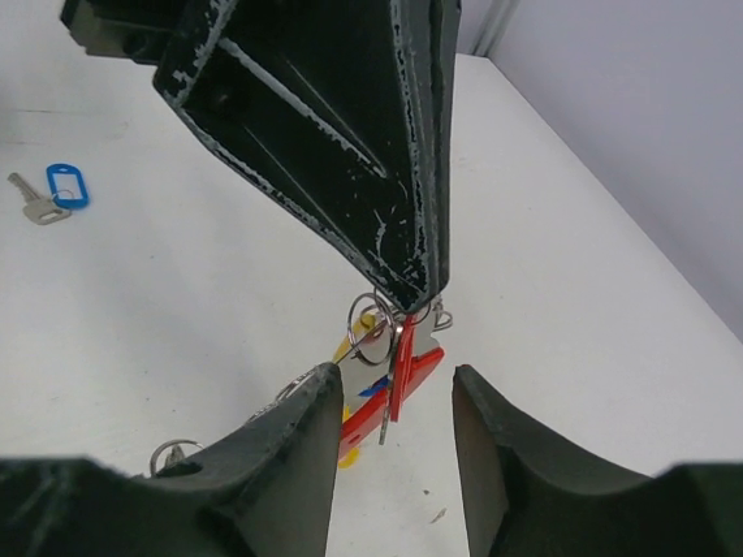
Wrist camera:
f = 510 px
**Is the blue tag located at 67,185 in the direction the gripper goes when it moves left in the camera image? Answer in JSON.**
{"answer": "yes"}

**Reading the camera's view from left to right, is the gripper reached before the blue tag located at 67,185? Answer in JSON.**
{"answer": "no"}

